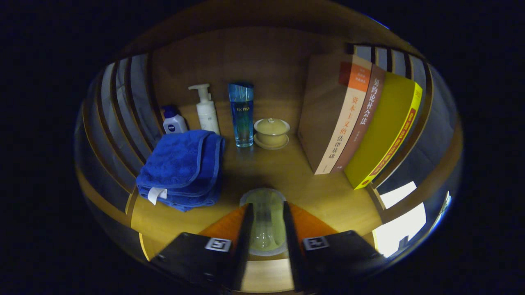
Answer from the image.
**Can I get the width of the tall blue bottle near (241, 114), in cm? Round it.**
5 centimeters

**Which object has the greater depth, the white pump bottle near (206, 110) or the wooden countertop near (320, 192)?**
The white pump bottle is the farther one.

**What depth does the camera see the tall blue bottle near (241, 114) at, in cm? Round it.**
28 centimeters or so.

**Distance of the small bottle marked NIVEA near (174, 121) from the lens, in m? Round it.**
Looks like 0.28 meters.

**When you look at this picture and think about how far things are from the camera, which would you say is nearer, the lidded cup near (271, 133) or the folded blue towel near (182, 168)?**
Closer: the folded blue towel

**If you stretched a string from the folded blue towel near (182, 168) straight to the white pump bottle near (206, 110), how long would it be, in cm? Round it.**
17 centimeters

